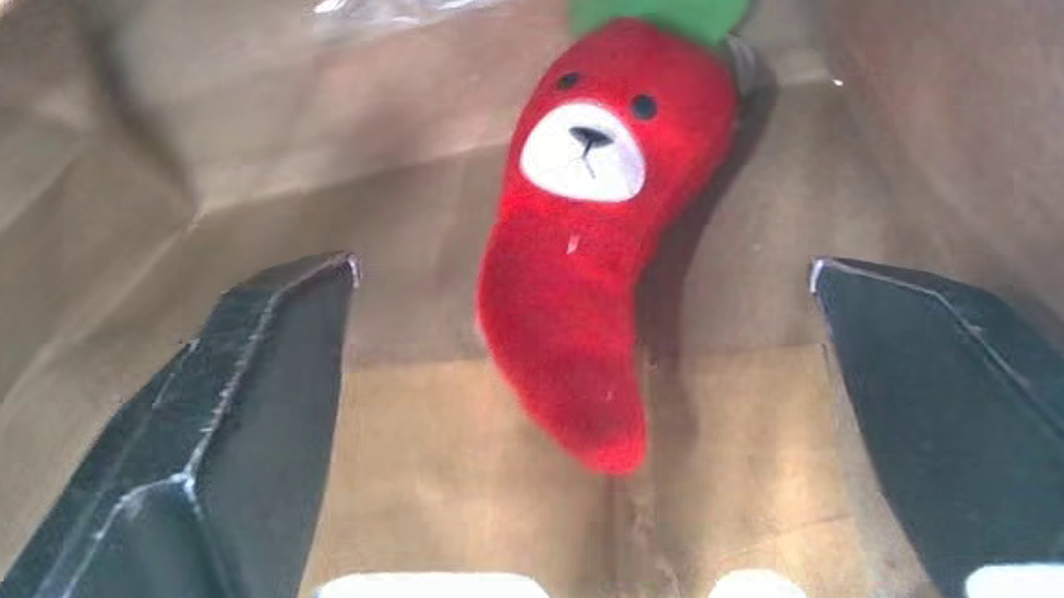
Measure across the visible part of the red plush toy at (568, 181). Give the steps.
Physical size: about 4.1 cm
Endpoints: (507, 164), (679, 212)
Size in pixels = sqrt((679 - 507)^2 + (212 - 164)^2) = 179 px
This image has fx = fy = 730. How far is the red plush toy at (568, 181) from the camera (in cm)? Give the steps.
Depth = focal length * physical size / size in pixels = 730 * 4.1 / 179 = 16.7 cm
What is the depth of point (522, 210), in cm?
16.4
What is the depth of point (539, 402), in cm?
14.2
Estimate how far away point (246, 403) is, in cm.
6.8
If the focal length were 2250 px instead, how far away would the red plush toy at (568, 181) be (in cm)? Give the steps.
Depth = focal length * physical size / size in pixels = 2250 * 4.1 / 179 = 51.5 cm
